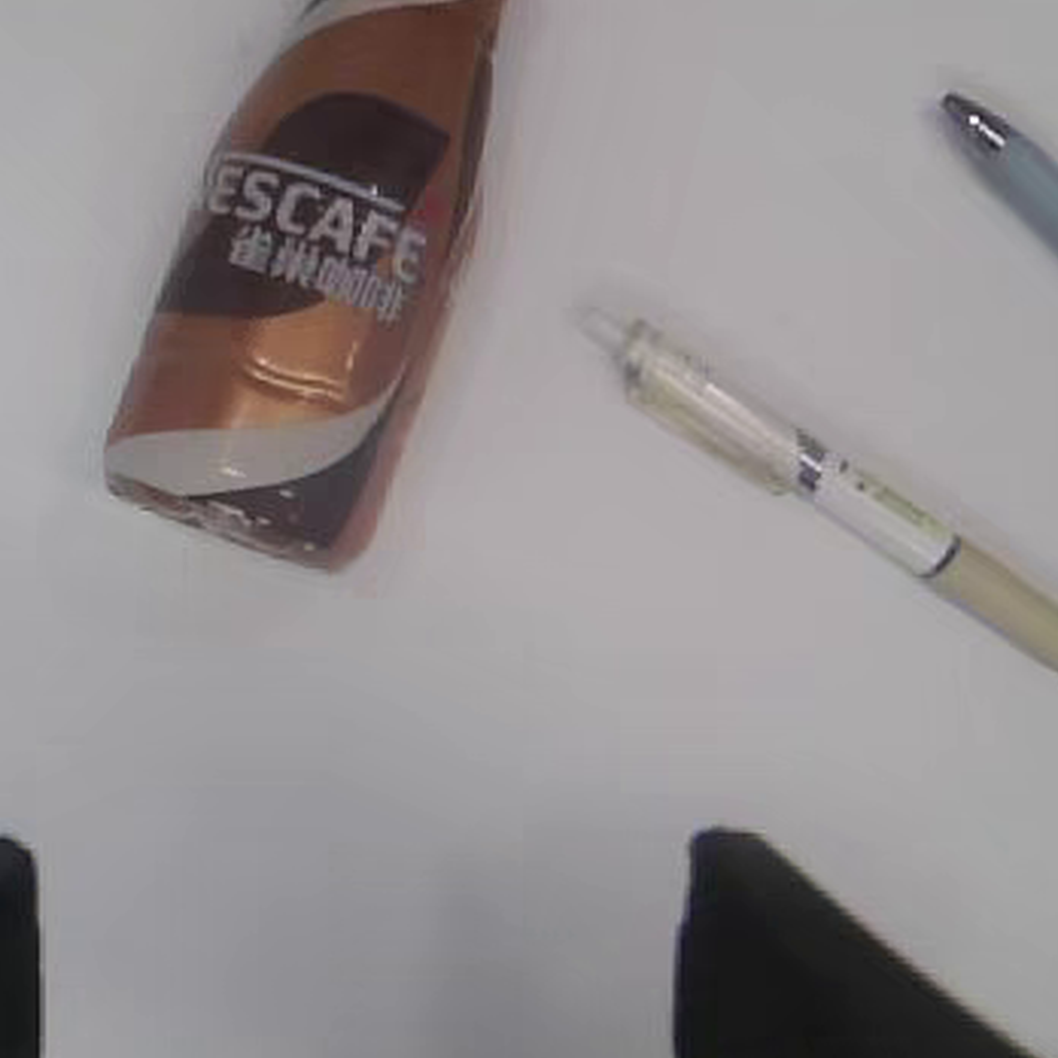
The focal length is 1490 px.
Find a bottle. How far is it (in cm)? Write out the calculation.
Pixel: (305, 302)
Endpoints: (220, 146), (469, 236)
Span in the image = sqrt((469 - 220)^2 + (236 - 146)^2) = 265 px
True span: about 5.3 cm
Depth = focal length * true span / span in the image = 1490 * 5.3 / 265 = 29.8 cm
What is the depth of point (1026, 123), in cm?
34.2
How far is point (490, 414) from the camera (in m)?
0.343
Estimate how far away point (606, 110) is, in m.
0.343
